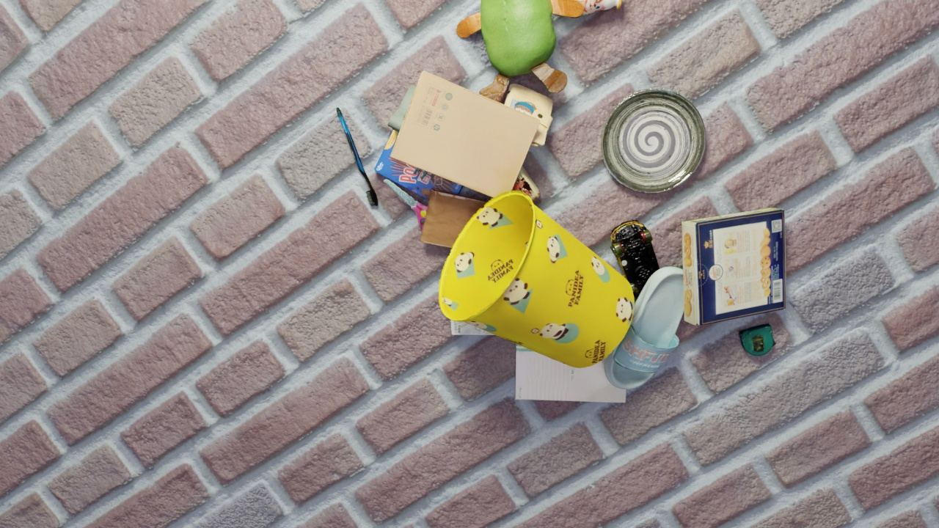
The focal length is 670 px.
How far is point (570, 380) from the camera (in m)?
1.261
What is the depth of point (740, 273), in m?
1.139
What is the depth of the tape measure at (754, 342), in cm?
122.3
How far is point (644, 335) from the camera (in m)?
1.159
